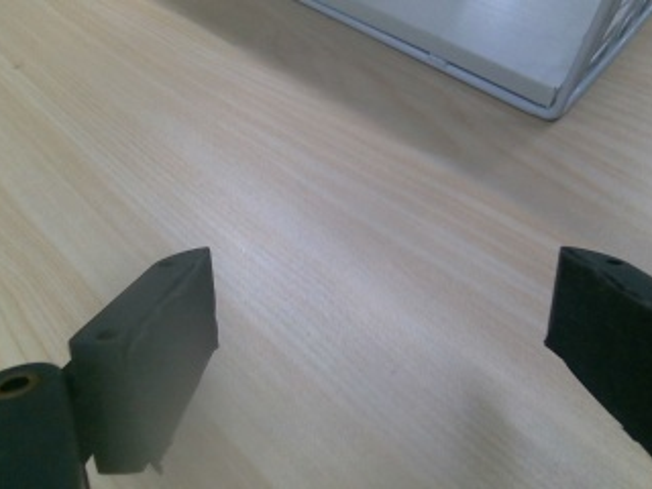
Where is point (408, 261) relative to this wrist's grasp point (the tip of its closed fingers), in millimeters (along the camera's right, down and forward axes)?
(15, 0, 41)

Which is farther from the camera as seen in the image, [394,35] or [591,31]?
[394,35]

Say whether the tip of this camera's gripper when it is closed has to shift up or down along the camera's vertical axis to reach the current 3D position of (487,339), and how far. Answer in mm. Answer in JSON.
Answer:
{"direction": "down", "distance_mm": 23}

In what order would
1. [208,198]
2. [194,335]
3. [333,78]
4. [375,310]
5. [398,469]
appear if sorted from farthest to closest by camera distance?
[333,78], [208,198], [375,310], [398,469], [194,335]

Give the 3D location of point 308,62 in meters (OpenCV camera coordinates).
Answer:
(-0.008, -0.089, 0.215)

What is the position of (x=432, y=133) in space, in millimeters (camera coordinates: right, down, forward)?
(45, -47, 184)

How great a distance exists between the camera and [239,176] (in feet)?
0.587

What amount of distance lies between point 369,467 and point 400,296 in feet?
0.173

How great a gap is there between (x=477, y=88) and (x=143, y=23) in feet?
0.595

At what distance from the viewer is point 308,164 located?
0.180m

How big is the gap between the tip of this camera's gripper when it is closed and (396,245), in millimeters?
47

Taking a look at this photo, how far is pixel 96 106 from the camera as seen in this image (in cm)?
20.8

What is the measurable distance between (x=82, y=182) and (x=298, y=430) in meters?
0.133

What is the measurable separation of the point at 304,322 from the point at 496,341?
0.061 metres

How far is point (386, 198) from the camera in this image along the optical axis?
0.552 ft

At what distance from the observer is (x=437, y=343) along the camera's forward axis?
0.138m

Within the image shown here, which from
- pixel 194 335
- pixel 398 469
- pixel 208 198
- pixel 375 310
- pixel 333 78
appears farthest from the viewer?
pixel 333 78

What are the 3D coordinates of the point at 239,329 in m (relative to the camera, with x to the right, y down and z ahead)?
(-0.028, 0.027, 0.145)

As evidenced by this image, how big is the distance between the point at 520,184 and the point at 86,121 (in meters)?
0.189

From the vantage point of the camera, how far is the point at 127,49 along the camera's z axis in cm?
23.2

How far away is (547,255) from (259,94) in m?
0.140

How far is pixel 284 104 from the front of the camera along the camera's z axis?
20.0 centimetres

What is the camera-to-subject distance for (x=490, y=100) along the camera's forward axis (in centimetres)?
19.2

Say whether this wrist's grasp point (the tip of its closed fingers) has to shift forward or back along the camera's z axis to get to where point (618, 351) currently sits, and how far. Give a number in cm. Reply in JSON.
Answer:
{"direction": "back", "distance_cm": 3.5}

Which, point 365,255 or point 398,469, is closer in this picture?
point 398,469

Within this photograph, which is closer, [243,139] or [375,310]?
[375,310]

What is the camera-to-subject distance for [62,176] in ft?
0.610
